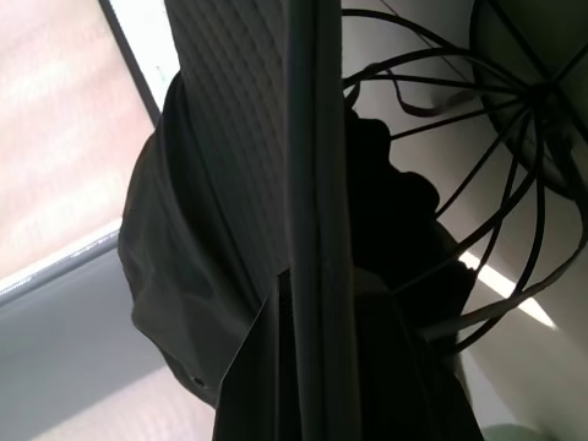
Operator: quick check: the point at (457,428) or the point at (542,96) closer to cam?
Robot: The point at (457,428).
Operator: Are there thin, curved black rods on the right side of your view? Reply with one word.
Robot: Yes
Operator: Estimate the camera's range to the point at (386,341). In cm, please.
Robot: 7.1cm.
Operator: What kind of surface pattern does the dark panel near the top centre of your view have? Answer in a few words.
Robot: Rows of small dimples
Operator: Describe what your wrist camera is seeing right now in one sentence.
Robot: A dark textured panel and black fabric fill the middle of a close-up view, with curved black rods on the right and pale surfaces in the background.
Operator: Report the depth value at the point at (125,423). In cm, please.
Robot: 78.9cm.
